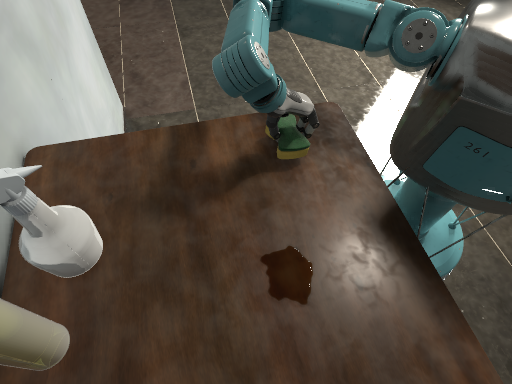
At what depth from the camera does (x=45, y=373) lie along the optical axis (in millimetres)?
440

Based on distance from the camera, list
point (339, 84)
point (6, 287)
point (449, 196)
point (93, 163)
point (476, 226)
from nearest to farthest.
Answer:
1. point (6, 287)
2. point (93, 163)
3. point (449, 196)
4. point (476, 226)
5. point (339, 84)

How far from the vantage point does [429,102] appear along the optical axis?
2.098 ft

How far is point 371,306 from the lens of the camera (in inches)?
20.00

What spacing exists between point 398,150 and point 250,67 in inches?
20.88

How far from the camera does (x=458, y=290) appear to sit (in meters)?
1.324

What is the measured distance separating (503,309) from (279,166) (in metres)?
1.263

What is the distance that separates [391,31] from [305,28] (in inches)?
6.23

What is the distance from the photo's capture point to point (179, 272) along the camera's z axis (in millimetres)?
527

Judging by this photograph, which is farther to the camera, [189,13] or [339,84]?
[189,13]

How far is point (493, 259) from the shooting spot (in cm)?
140.8

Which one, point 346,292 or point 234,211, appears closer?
point 346,292

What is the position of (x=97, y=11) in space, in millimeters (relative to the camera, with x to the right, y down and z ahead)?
(-1212, -1381, 2419)

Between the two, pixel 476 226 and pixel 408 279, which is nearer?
pixel 408 279

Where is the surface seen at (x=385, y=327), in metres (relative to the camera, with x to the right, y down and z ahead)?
(0.201, 0.210, 0.491)

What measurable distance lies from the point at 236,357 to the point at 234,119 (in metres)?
0.490

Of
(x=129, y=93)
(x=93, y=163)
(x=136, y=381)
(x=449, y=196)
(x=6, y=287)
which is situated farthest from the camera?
(x=129, y=93)

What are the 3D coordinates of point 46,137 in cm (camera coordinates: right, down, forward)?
(-51.4, -13.4, 77.6)

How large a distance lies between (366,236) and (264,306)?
22.6cm

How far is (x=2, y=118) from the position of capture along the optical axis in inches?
23.83

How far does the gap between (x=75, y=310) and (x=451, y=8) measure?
337.4 cm

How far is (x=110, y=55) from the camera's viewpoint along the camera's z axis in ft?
6.960

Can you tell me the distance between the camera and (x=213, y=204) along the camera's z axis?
602 millimetres
